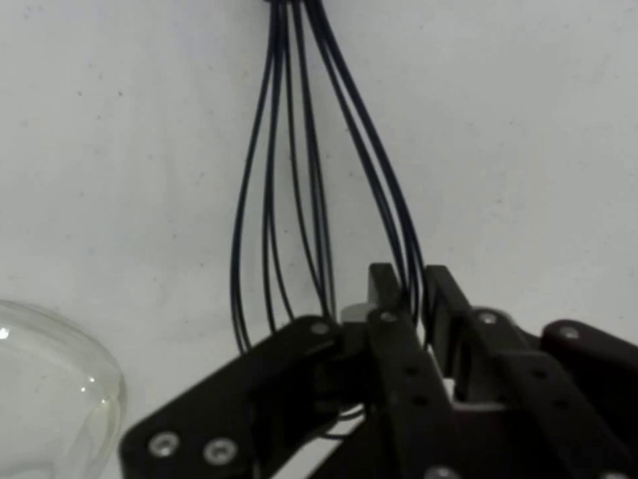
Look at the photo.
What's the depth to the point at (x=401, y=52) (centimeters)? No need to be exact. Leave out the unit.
18
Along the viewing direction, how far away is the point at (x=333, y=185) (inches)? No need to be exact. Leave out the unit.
7
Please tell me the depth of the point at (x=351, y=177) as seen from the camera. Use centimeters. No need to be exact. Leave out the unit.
18
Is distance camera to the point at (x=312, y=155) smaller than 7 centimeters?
no
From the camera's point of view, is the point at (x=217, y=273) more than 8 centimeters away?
yes
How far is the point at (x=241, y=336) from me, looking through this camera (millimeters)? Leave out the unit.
195
